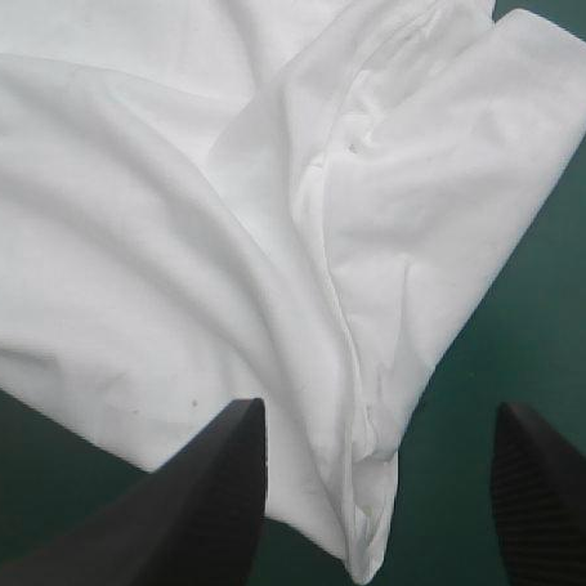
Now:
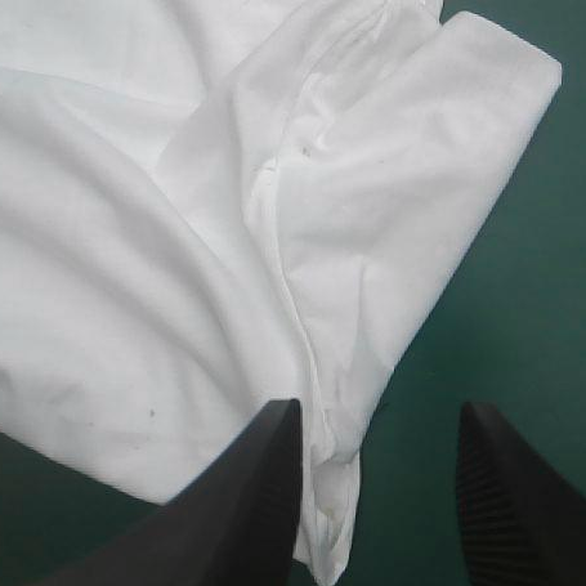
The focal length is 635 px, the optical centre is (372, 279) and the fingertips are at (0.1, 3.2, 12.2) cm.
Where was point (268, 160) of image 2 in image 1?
[316, 156]
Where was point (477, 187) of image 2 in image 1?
[525, 187]
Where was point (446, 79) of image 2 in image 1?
[497, 77]
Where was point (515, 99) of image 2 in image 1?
[567, 98]
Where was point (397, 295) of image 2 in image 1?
[440, 294]
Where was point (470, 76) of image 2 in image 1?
[522, 75]
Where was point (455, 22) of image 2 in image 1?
[508, 20]
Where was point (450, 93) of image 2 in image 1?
[500, 92]
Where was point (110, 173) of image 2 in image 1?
[161, 166]
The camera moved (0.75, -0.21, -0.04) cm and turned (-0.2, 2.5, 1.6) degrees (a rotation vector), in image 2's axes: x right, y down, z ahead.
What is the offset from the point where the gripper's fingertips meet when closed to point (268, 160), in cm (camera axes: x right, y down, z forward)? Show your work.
In image 1: (316, 156)
Lens distortion: small
Without the rotation = (316, 156) rotated by (0.2, -2.5, -1.6) degrees = (284, 155)
Disparity in x = 284 - 268 = 16 px
Pixels from centre = 284 - 372 = -88 px
Depth = (focal length * move right - pixels from centre * move ahead) / disparity = (635 * 0.75 - (-88) * (-0.04)) / 16 = (476.25 - 3.52) / 16 = 472.73 / 16 = 29.5 cm
Right of the camera = (x - centre x) * depth / focal length = (268 - 372) * 29.5 / 635 = -4.8 cm
Down from the camera = (y - centre y) * depth / focal length = (160 - 279) * 29.5 / 635 = -5.5 cm
Offset = (right, down, depth) - fingertips = (-4.8, -5.5, 29.5) - (0.1, 3.2, 12.2) = (-4.9, -8.7, 17.3) cm
Would the fingertips close on that exact spot? no
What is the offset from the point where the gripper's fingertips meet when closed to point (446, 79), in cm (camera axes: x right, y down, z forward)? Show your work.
In image 1: (497, 77)
Lens distortion: small
Without the rotation = (497, 77) rotated by (0.2, -2.5, -1.6) degrees = (463, 73)
Disparity in x = 463 - 446 = 17 px
Pixels from centre = 463 - 372 = 91 px
Depth = (focal length * move right - pixels from centre * move ahead) / disparity = (635 * 0.75 - 91 * (-0.04)) / 17 = (476.25 - (-3.64)) / 17 = 479.89 / 17 = 28.2 cm
Right of the camera = (x - centre x) * depth / focal length = (446 - 372) * 28.2 / 635 = 3.3 cm
Down from the camera = (y - centre y) * depth / focal length = (79 - 279) * 28.2 / 635 = -8.9 cm
Offset = (right, down, depth) - fingertips = (3.3, -8.9, 28.2) - (0.1, 3.2, 12.2) = (3.2, -12.1, 16.0) cm
Would the fingertips close on that exact spot? no
